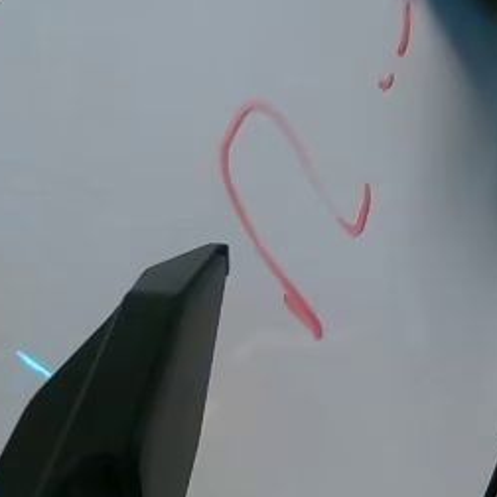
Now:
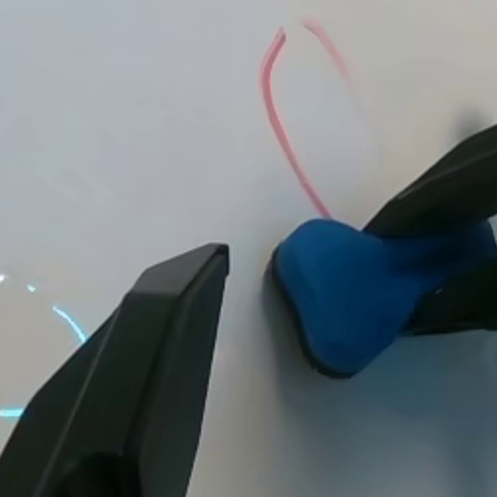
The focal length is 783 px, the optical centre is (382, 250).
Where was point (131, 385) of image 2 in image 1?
on the gripper
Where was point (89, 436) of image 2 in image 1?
on the gripper
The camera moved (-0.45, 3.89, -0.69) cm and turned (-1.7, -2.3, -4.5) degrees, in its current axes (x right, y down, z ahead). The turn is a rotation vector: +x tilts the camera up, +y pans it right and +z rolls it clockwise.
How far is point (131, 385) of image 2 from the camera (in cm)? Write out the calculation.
In image 1: it moves with the camera, so can't triangulate
Estimated depth ≈ 8.5 cm
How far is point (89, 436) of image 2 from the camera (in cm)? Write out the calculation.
In image 1: it moves with the camera, so can't triangulate
Estimated depth ≈ 7.8 cm
